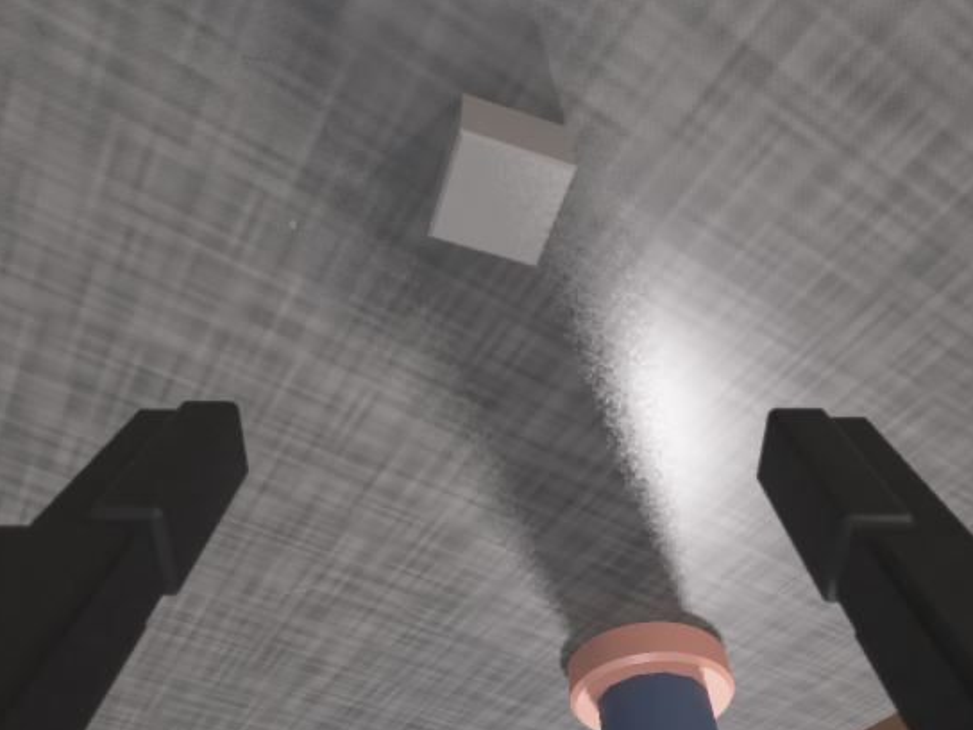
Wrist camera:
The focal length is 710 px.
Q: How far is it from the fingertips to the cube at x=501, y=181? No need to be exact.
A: ~4 inches
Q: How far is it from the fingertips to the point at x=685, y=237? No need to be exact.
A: ~6 inches
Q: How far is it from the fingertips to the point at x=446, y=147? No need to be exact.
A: ~5 inches
